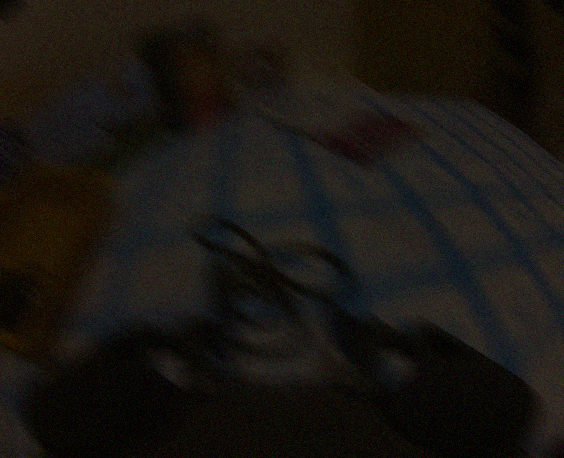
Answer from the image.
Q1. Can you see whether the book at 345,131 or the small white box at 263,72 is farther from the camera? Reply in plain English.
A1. My answer is the small white box.

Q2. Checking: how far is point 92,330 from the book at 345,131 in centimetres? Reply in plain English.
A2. My estimate is 44.7 centimeters.

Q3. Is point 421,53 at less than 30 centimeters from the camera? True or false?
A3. False.

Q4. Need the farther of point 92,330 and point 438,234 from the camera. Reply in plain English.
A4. Point 438,234, by depth.

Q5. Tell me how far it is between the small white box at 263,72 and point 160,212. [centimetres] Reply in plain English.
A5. It comes to 41.3 centimeters.

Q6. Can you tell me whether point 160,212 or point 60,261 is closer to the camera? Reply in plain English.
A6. Going with point 60,261.

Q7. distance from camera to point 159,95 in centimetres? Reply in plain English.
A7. It's 45.6 centimeters away.

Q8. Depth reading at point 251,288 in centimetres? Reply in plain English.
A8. I'd say 22.6 centimeters.

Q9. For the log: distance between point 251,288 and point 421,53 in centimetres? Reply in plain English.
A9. Roughly 79.7 centimeters.

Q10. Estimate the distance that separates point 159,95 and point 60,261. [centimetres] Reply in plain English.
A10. I'd say 41.9 centimeters.

